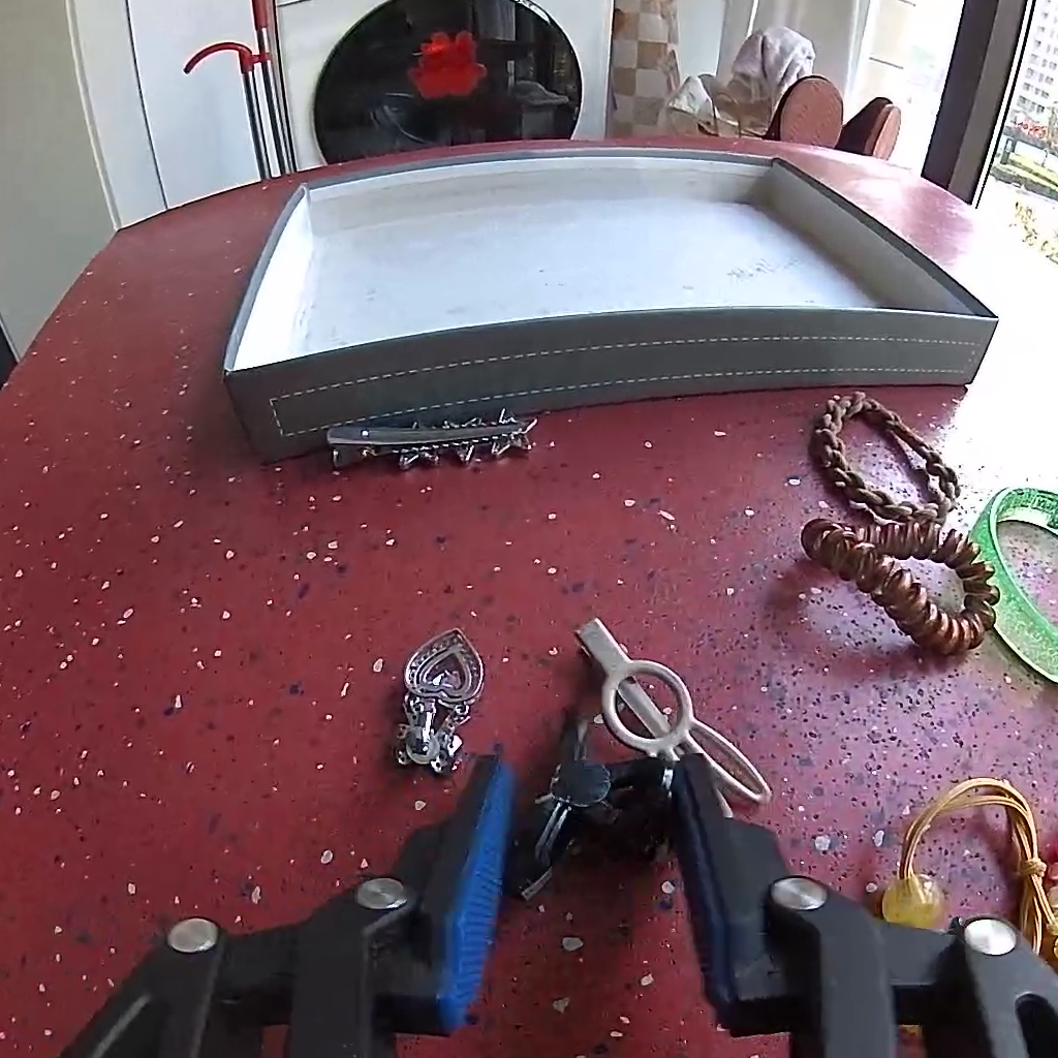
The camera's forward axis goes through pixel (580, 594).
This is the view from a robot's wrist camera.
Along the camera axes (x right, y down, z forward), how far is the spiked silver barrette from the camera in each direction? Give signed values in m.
-0.048, -0.050, 0.181
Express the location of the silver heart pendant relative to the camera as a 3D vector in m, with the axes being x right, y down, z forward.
-0.034, 0.019, 0.134
